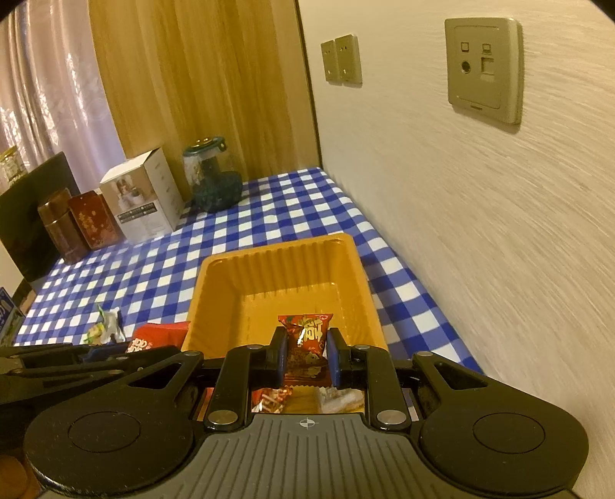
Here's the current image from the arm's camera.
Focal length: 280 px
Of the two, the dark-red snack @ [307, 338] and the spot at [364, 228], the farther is the spot at [364, 228].
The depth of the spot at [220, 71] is 22 inches.
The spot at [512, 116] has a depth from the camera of 6 inches.
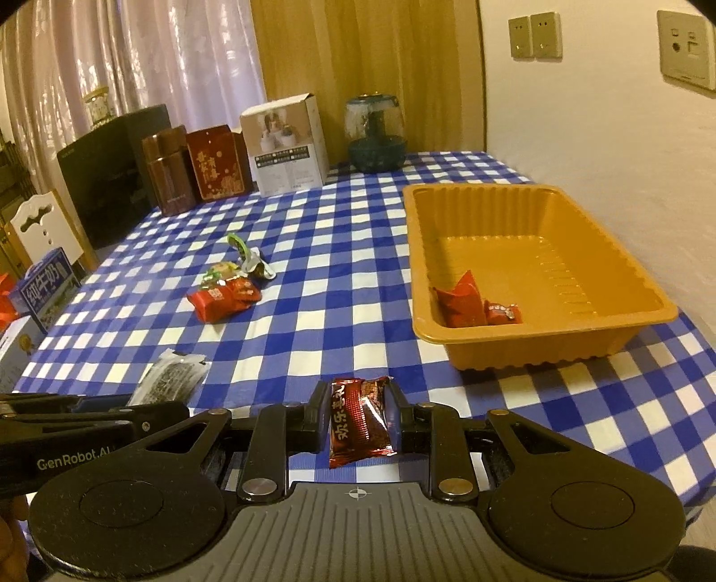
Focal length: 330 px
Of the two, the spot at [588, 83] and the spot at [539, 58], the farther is the spot at [539, 58].
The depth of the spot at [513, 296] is 12 inches.
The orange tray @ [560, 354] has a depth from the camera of 9 inches.
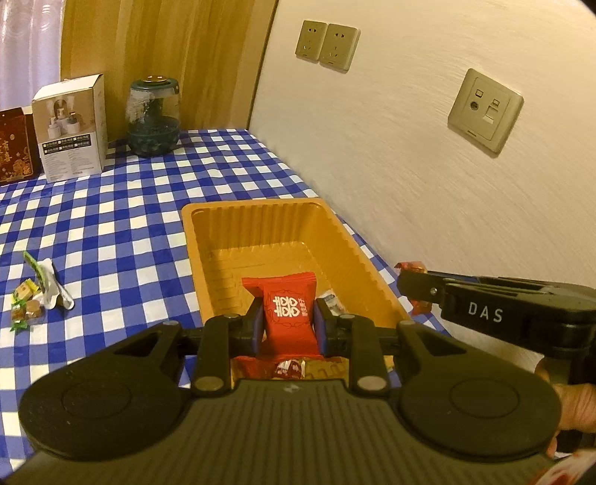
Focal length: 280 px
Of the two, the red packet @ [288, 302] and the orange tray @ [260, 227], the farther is the orange tray.
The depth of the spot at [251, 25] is 21 inches.
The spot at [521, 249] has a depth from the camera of 10 inches.
